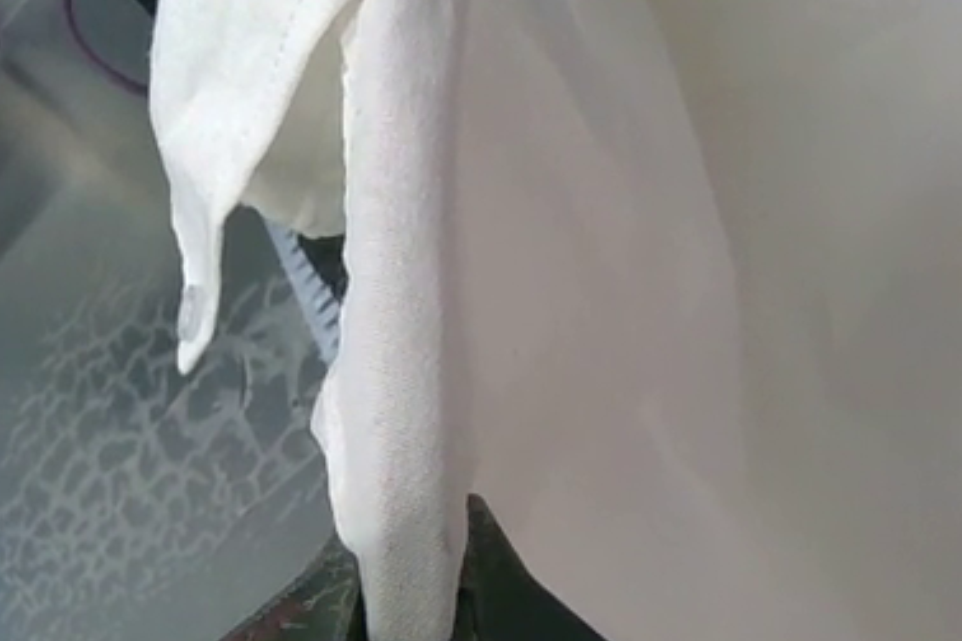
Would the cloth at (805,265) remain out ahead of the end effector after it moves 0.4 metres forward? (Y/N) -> N
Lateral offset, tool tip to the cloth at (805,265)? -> Looks like 0.134 metres right.
